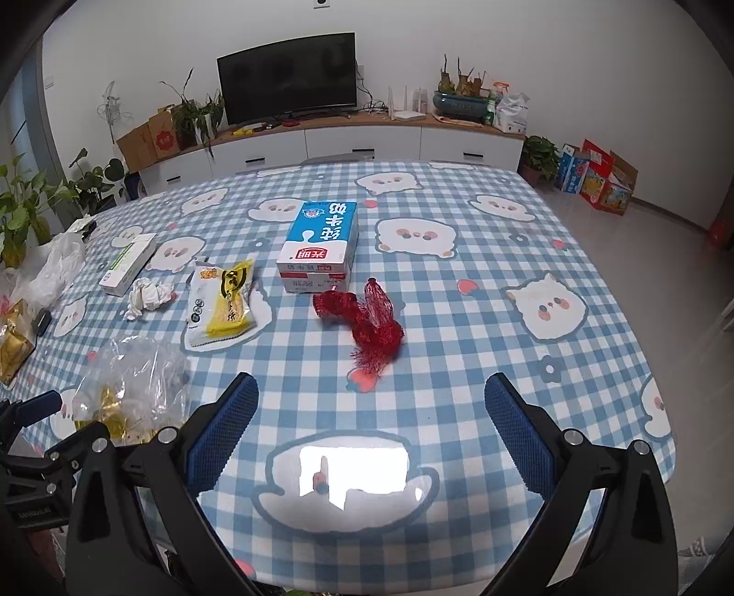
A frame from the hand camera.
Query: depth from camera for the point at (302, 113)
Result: about 50.0 inches
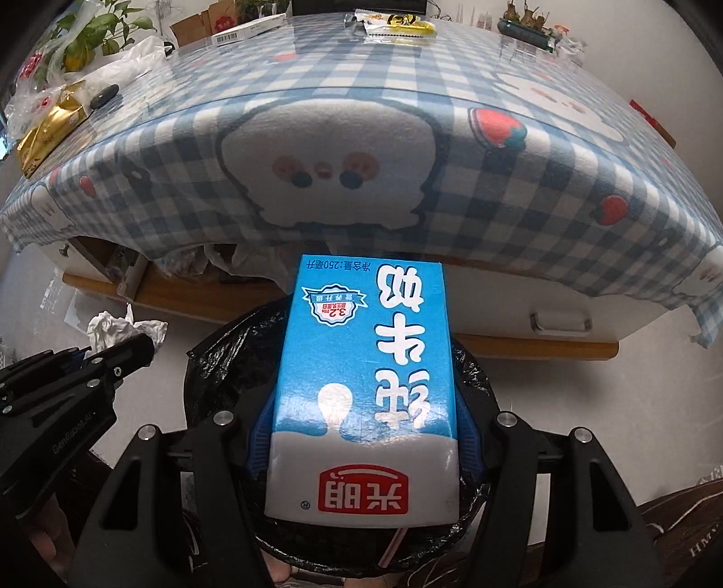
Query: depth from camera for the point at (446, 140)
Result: about 3.8 inches
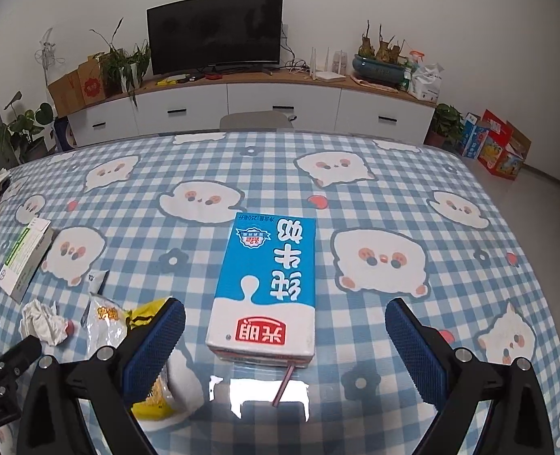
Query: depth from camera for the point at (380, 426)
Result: about 4.9 inches
